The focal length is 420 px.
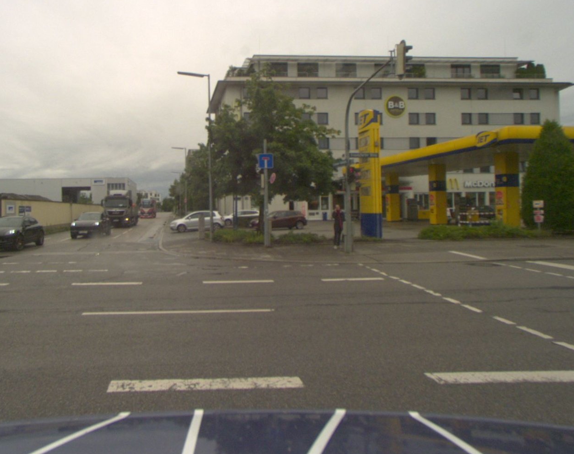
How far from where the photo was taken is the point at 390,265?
14348 millimetres

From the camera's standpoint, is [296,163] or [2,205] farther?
[2,205]

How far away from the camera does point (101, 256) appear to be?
16240mm

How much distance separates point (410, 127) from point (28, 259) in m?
43.1

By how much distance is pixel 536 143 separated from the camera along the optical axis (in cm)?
2471

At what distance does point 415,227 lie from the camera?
33114 millimetres

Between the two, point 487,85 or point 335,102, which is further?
point 487,85

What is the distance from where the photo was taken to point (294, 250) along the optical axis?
57.5 ft

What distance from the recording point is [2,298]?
7.71m

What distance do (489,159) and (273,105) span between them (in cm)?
2014

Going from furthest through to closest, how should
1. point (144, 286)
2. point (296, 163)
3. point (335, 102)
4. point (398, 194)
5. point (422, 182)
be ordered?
1. point (422, 182)
2. point (335, 102)
3. point (398, 194)
4. point (296, 163)
5. point (144, 286)

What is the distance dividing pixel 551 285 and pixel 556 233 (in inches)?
534

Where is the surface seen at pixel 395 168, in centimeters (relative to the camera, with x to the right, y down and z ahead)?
(860, -502, 3797)

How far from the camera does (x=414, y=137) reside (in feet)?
162

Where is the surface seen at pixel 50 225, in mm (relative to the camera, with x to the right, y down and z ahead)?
(-19577, -36, 31400)

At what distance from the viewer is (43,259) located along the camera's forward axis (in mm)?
14588

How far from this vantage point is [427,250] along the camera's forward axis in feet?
57.2

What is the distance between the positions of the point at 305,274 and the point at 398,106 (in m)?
40.4

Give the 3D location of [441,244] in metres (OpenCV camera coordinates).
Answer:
(6.09, 0.68, 19.34)

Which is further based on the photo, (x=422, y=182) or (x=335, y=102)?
(x=422, y=182)

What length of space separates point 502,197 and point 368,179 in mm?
12640

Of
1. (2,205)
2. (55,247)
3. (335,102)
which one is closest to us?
(55,247)

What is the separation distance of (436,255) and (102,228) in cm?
1914
